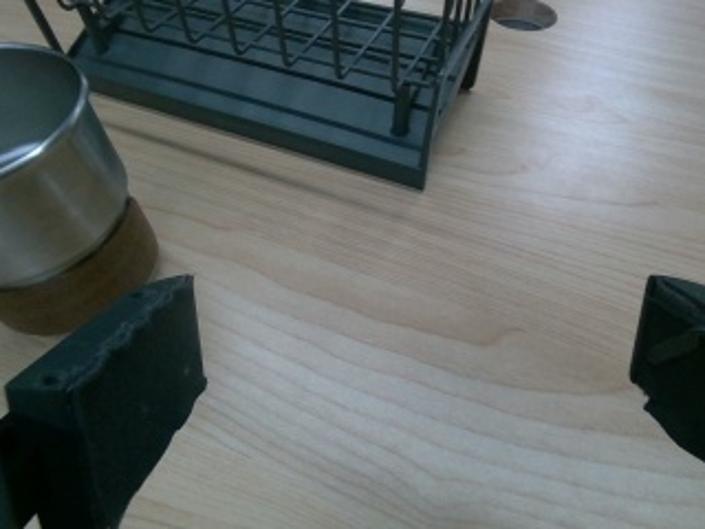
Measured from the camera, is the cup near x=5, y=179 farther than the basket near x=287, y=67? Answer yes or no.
no
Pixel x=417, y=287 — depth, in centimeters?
20
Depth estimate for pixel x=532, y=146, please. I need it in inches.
10
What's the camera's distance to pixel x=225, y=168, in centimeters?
25
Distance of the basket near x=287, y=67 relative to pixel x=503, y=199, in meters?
0.13
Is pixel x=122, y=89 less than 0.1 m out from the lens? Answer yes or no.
no
